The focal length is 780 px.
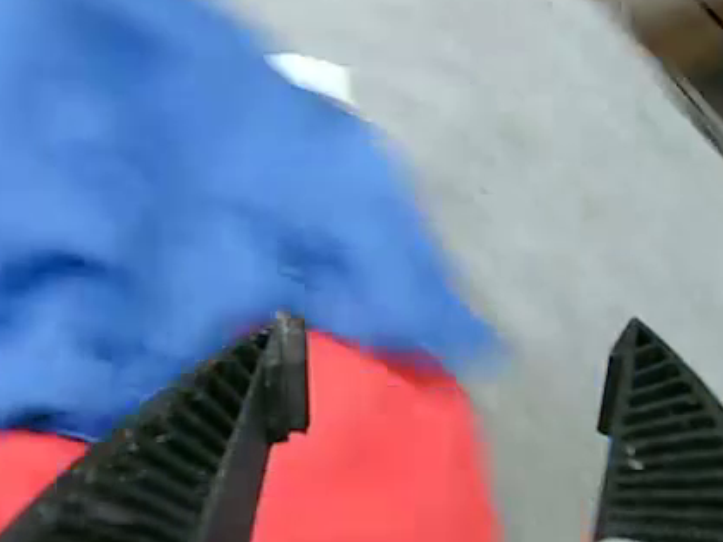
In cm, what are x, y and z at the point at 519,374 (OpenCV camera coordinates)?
(6.7, 4.4, 34.3)

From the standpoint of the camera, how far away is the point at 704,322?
36.8 cm

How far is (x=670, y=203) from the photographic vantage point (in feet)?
1.23

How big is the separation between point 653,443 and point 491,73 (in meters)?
0.29

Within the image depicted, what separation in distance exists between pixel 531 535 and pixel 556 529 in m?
0.01

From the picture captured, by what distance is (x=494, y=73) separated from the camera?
36.6cm

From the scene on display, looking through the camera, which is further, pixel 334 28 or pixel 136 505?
pixel 334 28

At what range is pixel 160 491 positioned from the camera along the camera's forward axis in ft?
0.30

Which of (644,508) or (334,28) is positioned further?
(334,28)

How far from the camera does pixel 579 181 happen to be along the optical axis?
36.6 centimetres

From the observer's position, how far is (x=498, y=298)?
347 millimetres

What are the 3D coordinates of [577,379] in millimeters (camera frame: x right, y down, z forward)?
(94, 47, 348)

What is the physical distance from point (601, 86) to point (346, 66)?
12.7 centimetres

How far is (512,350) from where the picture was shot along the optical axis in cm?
34.3

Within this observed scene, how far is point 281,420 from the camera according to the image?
0.390ft

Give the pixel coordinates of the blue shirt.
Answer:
(86,190)
